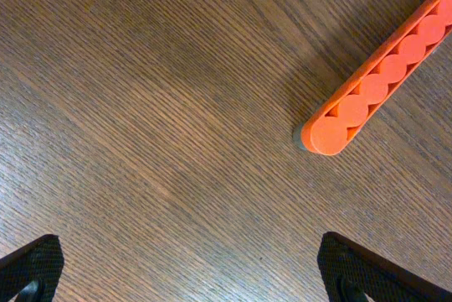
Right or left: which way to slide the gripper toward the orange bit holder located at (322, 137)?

right

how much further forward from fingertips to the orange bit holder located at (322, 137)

4.5 centimeters

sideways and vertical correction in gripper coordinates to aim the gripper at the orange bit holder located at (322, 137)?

6.1 centimeters to the right / 2.3 centimeters up

